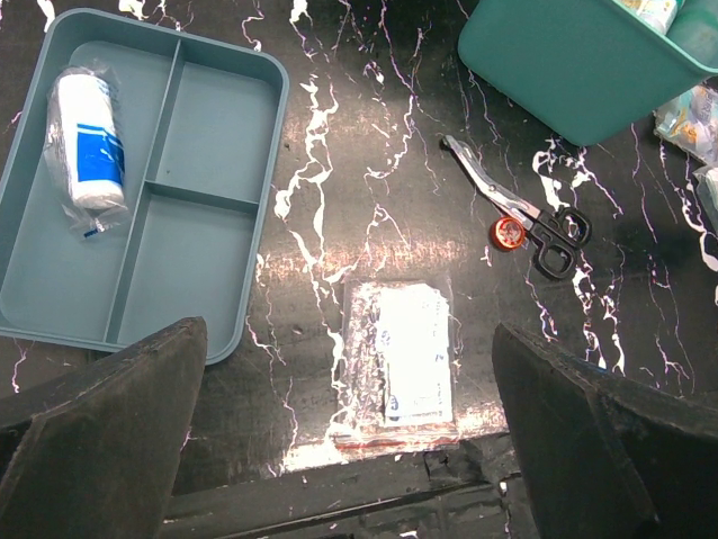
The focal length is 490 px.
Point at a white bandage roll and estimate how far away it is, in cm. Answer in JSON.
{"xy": [93, 153], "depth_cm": 29.8}
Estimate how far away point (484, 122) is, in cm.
39.7
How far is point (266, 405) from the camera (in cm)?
32.4
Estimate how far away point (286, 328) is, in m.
0.336
